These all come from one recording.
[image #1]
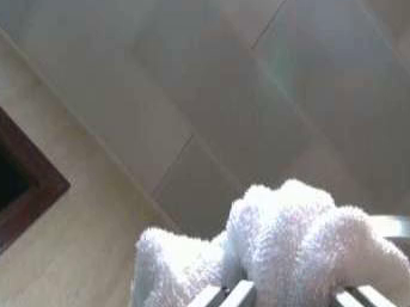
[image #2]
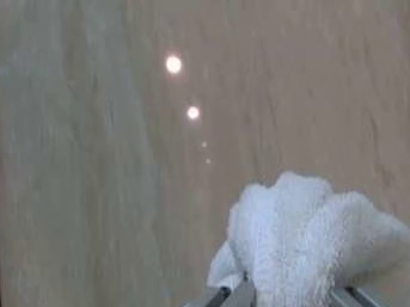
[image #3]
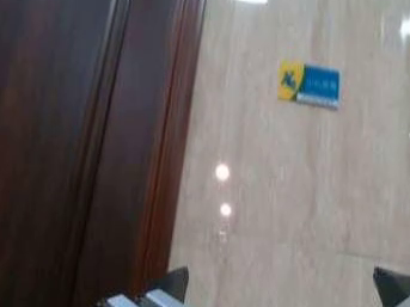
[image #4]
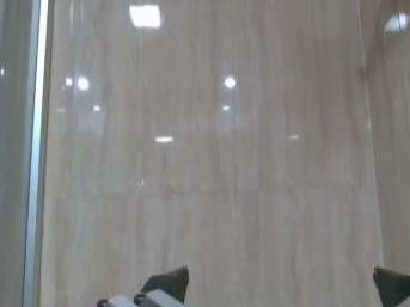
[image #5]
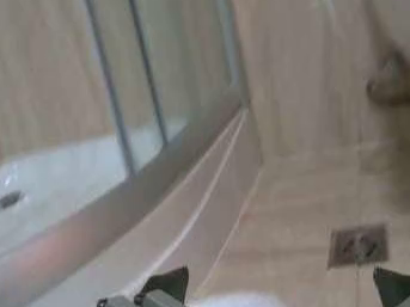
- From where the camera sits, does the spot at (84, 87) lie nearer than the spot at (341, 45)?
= no
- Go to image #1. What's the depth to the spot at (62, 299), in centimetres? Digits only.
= 108.4
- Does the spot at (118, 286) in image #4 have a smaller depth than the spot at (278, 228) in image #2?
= no
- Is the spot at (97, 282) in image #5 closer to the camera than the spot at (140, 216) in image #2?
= no
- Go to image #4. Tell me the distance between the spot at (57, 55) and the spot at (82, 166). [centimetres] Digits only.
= 27.5
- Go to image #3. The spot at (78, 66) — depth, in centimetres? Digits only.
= 86.2
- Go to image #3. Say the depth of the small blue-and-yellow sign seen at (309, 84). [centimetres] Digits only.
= 71.8
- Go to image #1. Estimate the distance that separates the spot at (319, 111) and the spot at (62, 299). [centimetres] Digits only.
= 82.2
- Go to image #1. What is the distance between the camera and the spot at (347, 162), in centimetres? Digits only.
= 117.3
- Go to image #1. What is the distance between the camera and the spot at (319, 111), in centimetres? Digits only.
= 115.6
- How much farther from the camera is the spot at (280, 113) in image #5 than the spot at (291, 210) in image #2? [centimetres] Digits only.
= 77.5
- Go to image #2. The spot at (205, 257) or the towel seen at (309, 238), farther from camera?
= spot at (205, 257)
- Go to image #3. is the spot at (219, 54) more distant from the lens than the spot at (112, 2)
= no
